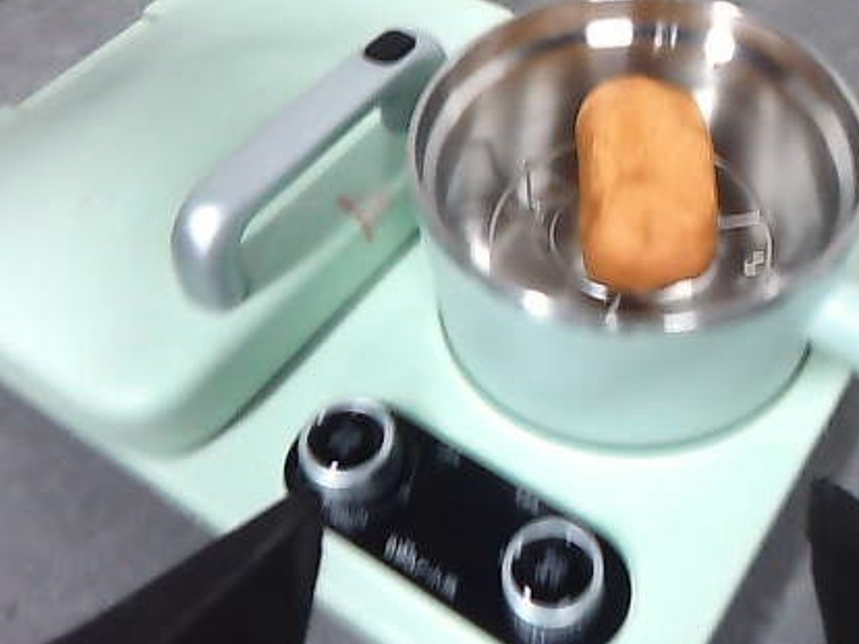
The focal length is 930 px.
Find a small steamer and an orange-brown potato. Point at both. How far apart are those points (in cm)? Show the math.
Small steamer: pixel (590, 360), depth ~ 29.3 cm
Orange-brown potato: pixel (644, 183), depth ~ 31.0 cm
Offset across the image ~ 6.0 cm
Depth offset = 31.0 - 29.3 = 1.7 cm
Distance = sqrt(offset across the image**2 + depth offset**2) = sqrt(6.0**2 + 1.7**2) = 6.2 cm
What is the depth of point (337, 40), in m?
0.429
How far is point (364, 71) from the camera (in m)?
0.359
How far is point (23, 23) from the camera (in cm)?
58.2
